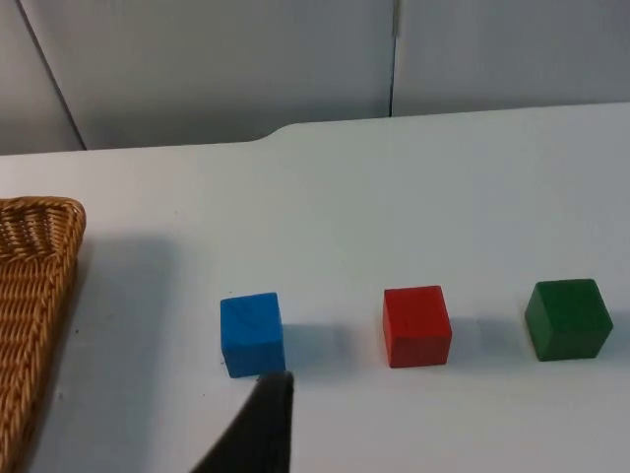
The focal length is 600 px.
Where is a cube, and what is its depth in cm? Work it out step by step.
Pixel: (252, 345)
Edges: (246, 297), (256, 375)
Apparent size = sqrt((256 - 246)^2 + (375 - 297)^2) = 79 px
True size: about 6.6 cm
Distance from the camera = focal length * true size / apparent size = 600 * 6.6 / 79 = 50.1 cm
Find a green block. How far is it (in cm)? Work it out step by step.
Pixel: (569, 324)
Edges: (527, 322), (609, 317)
Apparent size = sqrt((609 - 527)^2 + (322 - 317)^2) = 82 px
True size: about 6.6 cm
Distance from the camera = focal length * true size / apparent size = 600 * 6.6 / 82 = 48.3 cm
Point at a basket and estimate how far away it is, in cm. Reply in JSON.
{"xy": [42, 229], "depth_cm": 57.5}
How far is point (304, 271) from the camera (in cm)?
57.8
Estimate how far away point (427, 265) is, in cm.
57.5
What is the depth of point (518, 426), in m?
0.468
